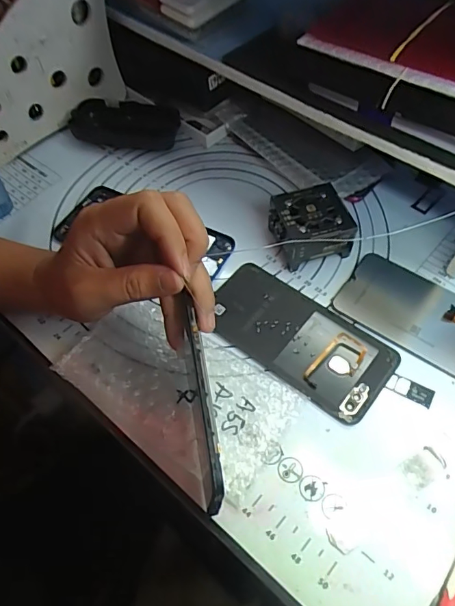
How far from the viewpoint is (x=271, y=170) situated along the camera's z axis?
0.465 metres

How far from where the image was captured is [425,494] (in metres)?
0.305

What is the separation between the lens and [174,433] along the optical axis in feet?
1.074

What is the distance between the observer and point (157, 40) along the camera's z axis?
449 mm

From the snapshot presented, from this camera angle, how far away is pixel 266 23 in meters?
0.433

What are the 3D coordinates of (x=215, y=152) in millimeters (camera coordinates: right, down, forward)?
(-13, -151, 483)

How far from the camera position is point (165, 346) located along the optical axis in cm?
36.5

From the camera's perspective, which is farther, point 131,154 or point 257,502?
point 131,154

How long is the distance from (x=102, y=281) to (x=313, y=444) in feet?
0.588

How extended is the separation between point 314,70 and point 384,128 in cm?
6.8

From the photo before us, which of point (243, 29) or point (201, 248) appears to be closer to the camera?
point (201, 248)

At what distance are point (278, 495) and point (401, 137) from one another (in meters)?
0.271

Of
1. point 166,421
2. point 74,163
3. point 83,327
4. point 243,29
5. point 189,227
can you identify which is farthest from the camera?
point 74,163

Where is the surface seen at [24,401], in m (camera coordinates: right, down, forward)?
(-0.342, 0.166, 0.789)

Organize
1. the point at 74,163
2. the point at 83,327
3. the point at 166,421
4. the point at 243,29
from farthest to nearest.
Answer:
1. the point at 74,163
2. the point at 243,29
3. the point at 83,327
4. the point at 166,421

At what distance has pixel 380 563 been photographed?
285mm

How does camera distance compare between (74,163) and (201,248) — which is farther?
(74,163)

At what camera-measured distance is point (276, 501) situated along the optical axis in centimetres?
30.6

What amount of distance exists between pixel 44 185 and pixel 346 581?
1.368ft

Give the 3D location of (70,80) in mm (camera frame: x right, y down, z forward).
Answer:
(-153, -217, 470)

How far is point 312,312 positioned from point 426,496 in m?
0.155

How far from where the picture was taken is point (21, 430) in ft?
2.558

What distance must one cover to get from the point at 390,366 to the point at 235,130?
10.97 inches
